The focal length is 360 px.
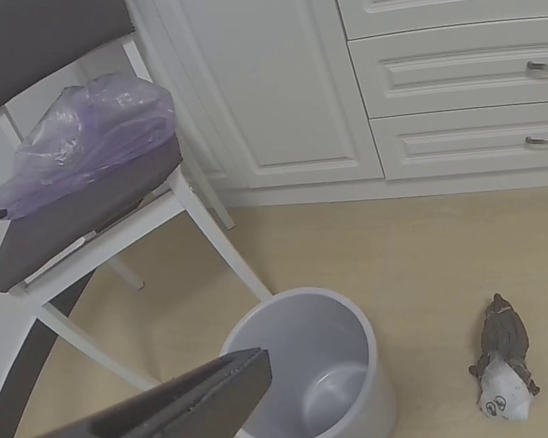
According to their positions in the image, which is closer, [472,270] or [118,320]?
[472,270]

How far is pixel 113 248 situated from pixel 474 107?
0.71 metres

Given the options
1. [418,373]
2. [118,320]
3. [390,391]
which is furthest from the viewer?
[118,320]

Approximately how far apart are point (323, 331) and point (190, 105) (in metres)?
0.63

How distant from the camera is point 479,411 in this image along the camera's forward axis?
1.639ft

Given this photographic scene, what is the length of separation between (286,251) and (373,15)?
61.1 cm

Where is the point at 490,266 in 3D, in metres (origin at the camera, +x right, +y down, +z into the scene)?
(0.440, 0.111, 0.659)

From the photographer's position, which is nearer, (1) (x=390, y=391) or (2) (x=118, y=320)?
(1) (x=390, y=391)

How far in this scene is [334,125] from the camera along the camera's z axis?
801 mm

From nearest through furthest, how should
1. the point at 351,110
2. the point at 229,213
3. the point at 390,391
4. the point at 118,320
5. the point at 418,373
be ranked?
the point at 390,391
the point at 418,373
the point at 351,110
the point at 118,320
the point at 229,213

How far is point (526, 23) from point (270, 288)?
0.81 metres

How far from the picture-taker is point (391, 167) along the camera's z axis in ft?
2.72

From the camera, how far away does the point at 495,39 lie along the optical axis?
508 mm

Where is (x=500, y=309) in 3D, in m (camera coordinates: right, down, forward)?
(0.360, 0.164, 0.510)

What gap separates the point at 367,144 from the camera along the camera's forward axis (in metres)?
0.81

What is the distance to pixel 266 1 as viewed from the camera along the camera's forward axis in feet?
2.11

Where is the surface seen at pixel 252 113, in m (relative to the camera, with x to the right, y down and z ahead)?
(-0.058, -0.246, 0.864)

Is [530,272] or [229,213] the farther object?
[229,213]

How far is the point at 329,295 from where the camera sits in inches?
20.34

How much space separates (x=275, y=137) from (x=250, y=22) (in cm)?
28.9

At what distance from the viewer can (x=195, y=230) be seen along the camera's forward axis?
1201mm

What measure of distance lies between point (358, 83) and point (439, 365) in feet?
1.89

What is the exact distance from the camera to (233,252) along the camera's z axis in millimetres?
704
